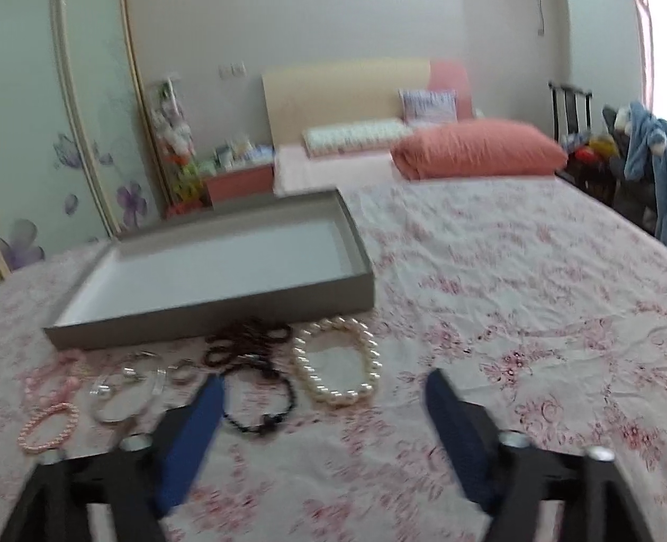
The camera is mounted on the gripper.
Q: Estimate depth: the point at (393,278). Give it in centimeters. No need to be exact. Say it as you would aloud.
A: twenty-seven centimetres
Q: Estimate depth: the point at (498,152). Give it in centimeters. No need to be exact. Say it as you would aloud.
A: one hundred nine centimetres
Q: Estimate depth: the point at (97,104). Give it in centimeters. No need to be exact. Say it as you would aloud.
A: one hundred twenty-eight centimetres
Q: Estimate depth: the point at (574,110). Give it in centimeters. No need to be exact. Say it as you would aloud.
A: one hundred seventy-five centimetres
